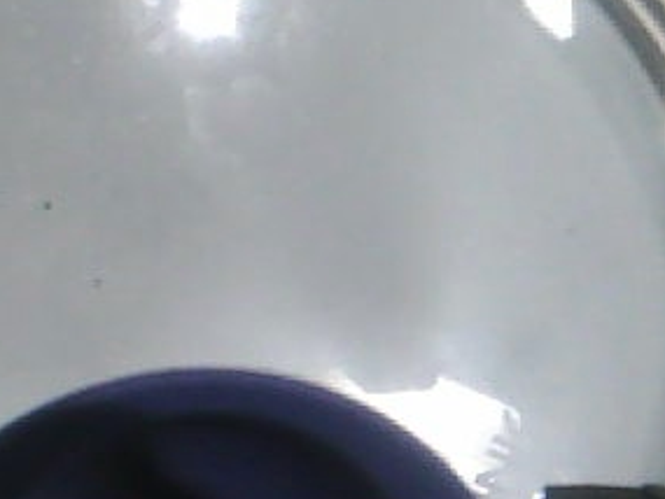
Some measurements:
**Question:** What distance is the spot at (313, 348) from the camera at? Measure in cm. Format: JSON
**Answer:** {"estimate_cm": 16}

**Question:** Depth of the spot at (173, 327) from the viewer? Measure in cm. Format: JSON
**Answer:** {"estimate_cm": 15}

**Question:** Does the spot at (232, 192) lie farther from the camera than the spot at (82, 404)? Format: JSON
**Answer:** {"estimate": true}

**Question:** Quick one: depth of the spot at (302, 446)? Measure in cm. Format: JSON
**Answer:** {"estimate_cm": 10}

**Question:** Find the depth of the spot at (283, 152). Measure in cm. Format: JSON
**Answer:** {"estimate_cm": 15}

